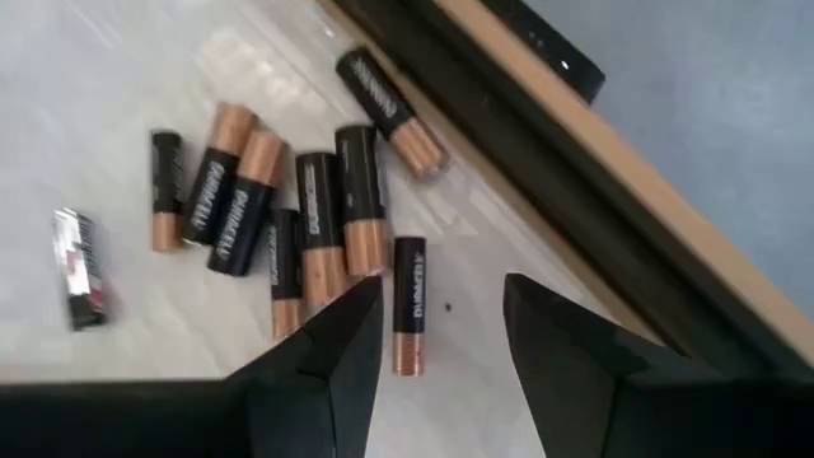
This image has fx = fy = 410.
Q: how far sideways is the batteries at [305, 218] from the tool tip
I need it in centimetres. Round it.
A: left by 4cm
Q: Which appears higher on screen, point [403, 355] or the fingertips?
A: the fingertips
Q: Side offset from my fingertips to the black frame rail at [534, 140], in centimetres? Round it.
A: right by 3cm
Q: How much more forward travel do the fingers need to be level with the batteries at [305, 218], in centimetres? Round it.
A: 3cm
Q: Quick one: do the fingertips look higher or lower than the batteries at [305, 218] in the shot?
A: lower
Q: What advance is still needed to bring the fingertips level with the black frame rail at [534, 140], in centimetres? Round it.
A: 3cm
